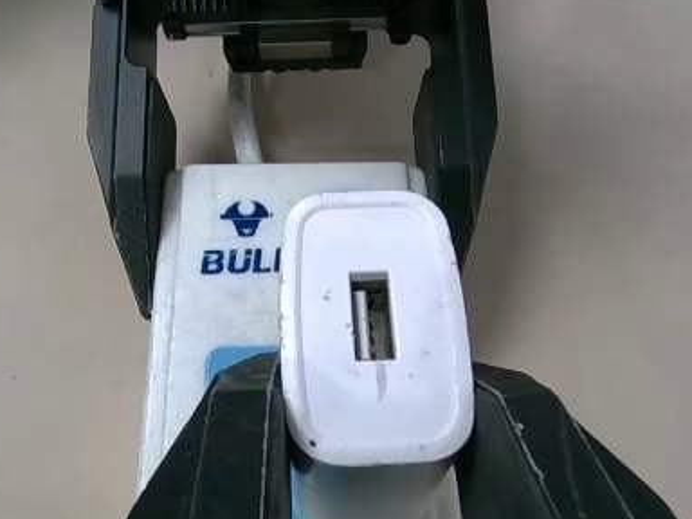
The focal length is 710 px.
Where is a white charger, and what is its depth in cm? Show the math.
Location: (373, 321)
Endpoints: (281, 371), (470, 355)
Span in the image = sqrt((470 - 281)**2 + (371 - 355)**2) = 190 px
Actual span ~ 2.3 cm
Distance from the camera = focal length * actual span / span in the image = 710 * 2.3 / 190 = 8.6 cm
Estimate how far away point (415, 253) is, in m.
0.092
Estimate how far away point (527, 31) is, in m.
0.214
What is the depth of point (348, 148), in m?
0.194
